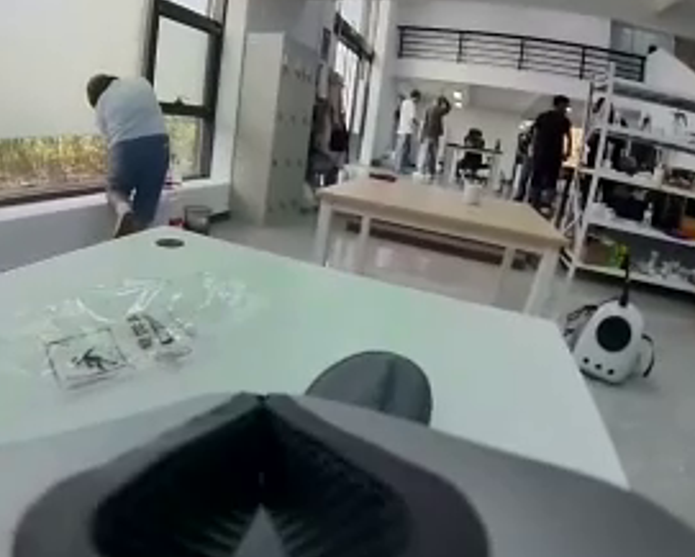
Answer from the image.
Operator: The footwear located at (368,383) and the bag located at (116,317): which of them is farther from the lens?
A: the footwear
B: the bag
Robot: B
Operator: The spot at (185,162) closer than the spot at (483,309)?
A: Yes
B: No
Robot: B
Operator: Depth to the spot at (434,281), please.
A: 325 cm
B: 209 cm
Robot: A
Operator: Between the spot at (450,260) and the spot at (32,373), what's closest to the camera?
A: the spot at (450,260)
B: the spot at (32,373)
Robot: B
Operator: The spot at (108,16) is it farther from camera than the spot at (293,304)?
A: Yes
B: No
Robot: A
